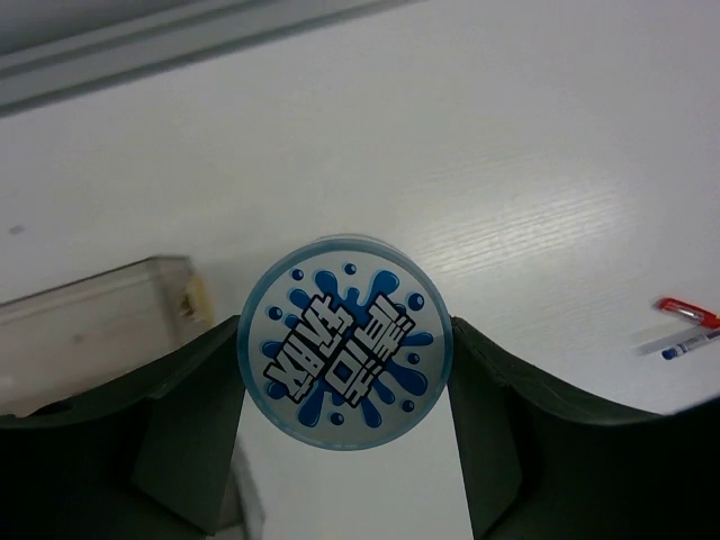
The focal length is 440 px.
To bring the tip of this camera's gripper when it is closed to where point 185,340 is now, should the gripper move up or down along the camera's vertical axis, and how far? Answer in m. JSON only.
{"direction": "down", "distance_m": 0.030}

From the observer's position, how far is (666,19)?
1.192 feet

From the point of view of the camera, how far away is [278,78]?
14.31 inches

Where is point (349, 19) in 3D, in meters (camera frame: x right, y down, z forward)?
(-0.012, -0.209, 0.364)

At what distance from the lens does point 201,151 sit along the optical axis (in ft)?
1.20

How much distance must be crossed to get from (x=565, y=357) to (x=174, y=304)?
0.32 meters

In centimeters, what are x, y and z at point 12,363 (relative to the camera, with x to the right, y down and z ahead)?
(-29.6, 7.9, 36.8)

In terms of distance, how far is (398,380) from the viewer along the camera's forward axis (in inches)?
4.86

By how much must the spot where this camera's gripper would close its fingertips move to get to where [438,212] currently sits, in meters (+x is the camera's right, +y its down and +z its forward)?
(0.068, -0.067, 0.219)

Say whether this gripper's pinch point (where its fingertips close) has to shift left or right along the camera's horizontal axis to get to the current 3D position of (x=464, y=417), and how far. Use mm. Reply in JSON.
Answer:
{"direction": "right", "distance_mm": 33}

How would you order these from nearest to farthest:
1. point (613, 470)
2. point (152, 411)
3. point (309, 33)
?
point (613, 470), point (152, 411), point (309, 33)

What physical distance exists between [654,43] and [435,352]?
390 mm

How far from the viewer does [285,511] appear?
1.234 ft

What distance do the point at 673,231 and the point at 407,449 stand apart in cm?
29.1

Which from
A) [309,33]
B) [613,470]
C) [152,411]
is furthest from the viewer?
[309,33]

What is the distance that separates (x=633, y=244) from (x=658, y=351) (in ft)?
0.31

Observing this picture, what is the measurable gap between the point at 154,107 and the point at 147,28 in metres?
0.07

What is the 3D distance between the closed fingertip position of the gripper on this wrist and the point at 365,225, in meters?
0.23

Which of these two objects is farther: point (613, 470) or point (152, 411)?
point (152, 411)

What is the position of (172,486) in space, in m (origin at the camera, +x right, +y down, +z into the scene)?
(-0.038, 0.043, 0.086)

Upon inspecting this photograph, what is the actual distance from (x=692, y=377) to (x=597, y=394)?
0.08m

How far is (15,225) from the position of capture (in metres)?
0.37

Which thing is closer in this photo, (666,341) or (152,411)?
(152,411)

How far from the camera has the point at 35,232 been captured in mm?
366

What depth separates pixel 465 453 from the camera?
116 millimetres

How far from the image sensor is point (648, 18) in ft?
1.19

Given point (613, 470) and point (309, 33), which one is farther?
point (309, 33)
